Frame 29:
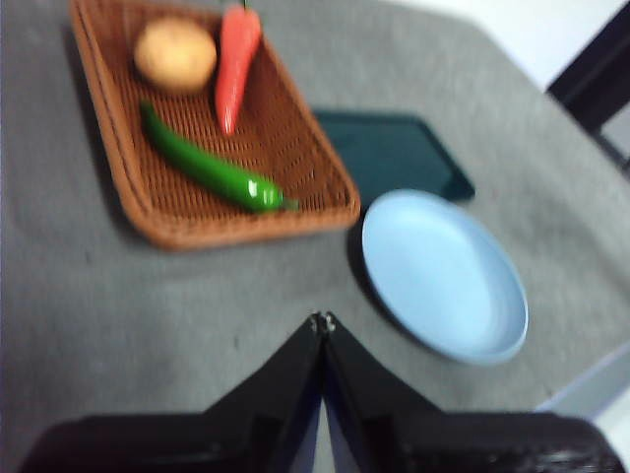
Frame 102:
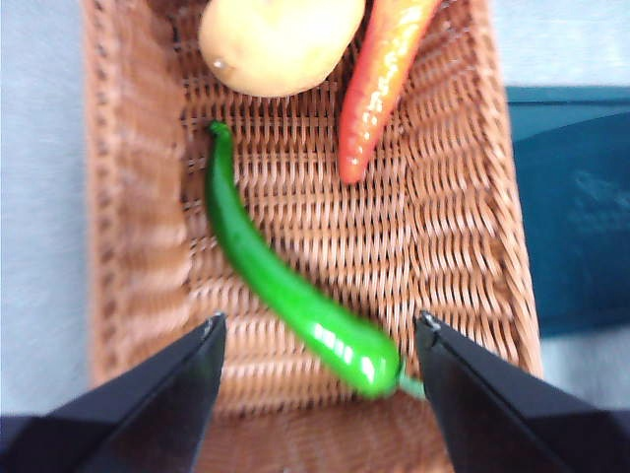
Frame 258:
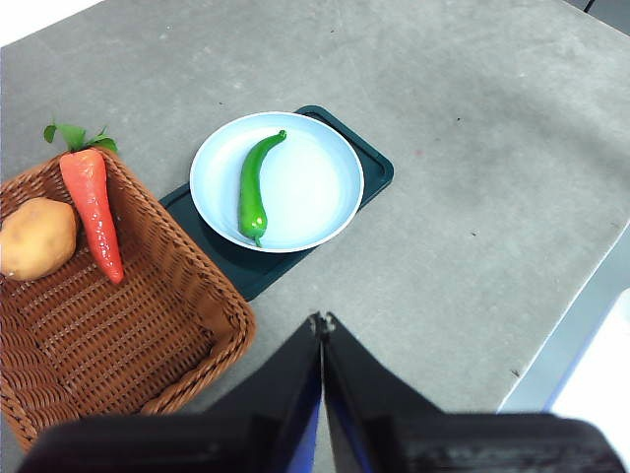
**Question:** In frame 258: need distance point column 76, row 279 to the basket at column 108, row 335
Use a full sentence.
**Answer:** The vector from point column 76, row 279 to the basket at column 108, row 335 has a length of 7.3 cm.

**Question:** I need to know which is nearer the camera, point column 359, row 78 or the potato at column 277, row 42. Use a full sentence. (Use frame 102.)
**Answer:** Looking at point column 359, row 78 and the potato at column 277, row 42, the camera sits closer to the potato at column 277, row 42.

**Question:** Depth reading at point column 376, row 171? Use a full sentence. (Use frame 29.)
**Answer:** Point column 376, row 171 is at a depth of 53.6 cm.

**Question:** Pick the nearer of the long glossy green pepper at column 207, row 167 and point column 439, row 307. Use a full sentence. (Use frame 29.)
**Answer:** Depth-wise, of the long glossy green pepper at column 207, row 167 and point column 439, row 307, the nearer is the long glossy green pepper at column 207, row 167.

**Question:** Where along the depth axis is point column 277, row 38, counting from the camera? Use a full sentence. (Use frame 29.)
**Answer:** In camera coordinates, point column 277, row 38 has a depth of 62.6 cm.

